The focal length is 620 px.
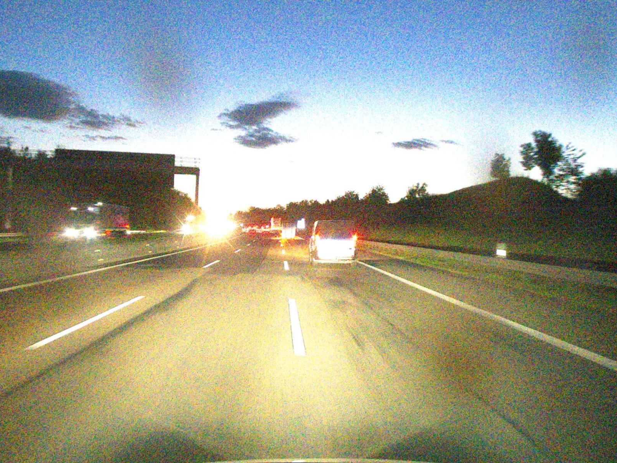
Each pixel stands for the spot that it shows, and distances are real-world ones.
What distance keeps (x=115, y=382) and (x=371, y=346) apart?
365 cm

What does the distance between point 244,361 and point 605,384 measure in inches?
156

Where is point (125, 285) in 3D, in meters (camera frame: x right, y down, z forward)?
(-5.10, 1.42, 17.20)

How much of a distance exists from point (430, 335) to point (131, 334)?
453cm

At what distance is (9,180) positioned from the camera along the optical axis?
6580 centimetres

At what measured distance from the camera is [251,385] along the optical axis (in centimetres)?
629

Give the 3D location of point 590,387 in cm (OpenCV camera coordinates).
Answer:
(289, 152, 645)

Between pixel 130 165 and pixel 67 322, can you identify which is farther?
pixel 130 165

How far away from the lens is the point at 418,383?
654 cm

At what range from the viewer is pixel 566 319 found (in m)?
11.7

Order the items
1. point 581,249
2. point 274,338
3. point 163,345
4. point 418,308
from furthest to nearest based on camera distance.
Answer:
point 581,249, point 418,308, point 274,338, point 163,345

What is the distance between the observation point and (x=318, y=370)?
7.04m

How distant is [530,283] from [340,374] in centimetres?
1390

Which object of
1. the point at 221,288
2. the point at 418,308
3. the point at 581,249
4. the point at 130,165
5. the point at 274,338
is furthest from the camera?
the point at 130,165

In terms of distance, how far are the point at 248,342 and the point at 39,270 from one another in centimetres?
1443

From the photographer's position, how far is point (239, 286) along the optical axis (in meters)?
17.5

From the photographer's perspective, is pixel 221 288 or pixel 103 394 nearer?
pixel 103 394

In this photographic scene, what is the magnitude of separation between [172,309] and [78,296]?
326cm

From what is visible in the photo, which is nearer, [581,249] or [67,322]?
[67,322]

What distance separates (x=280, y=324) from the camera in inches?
418

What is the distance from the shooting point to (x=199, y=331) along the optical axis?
955 centimetres

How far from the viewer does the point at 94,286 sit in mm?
16671

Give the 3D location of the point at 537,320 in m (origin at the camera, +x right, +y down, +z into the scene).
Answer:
(4.16, 1.55, 11.42)
